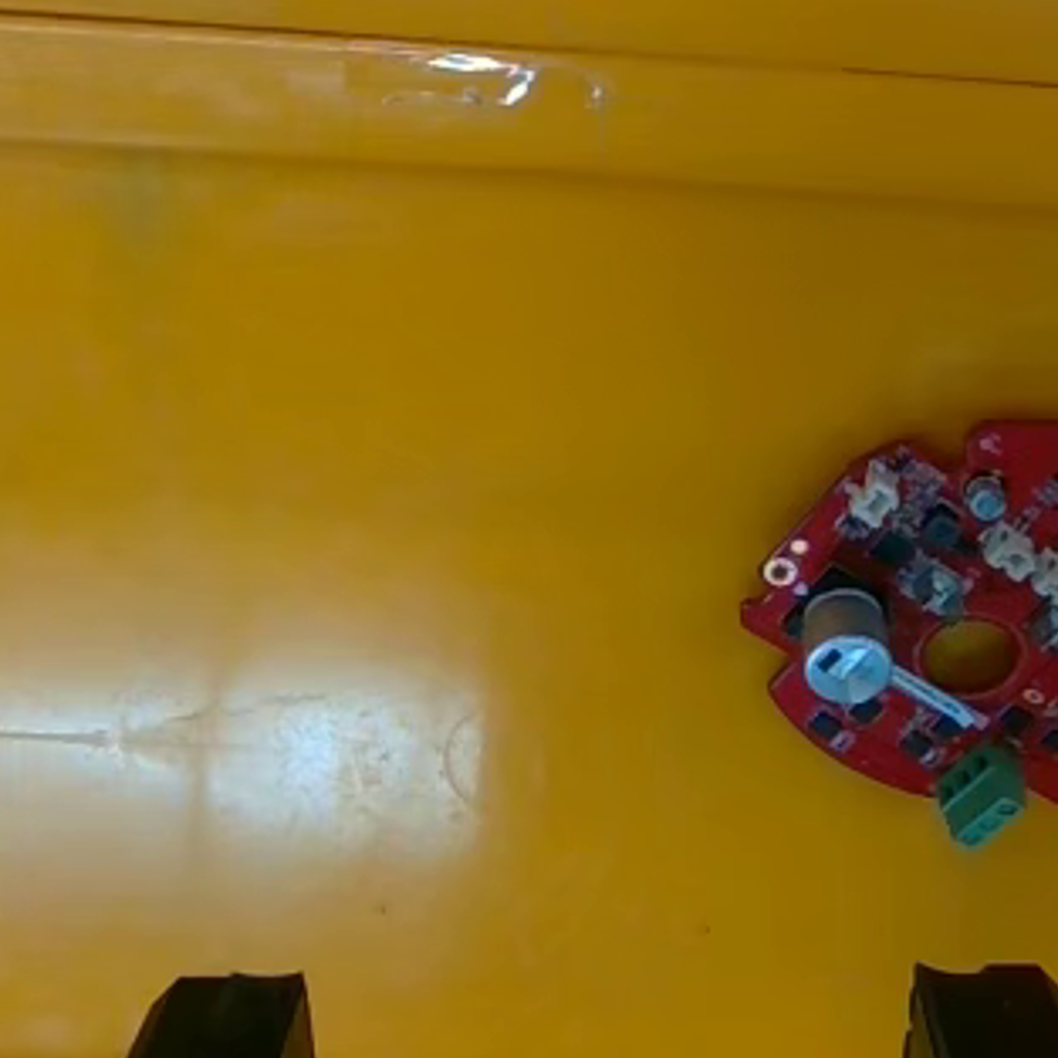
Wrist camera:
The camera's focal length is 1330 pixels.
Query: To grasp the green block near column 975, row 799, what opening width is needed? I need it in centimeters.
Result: 2.0
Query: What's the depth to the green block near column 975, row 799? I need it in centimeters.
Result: 26.2
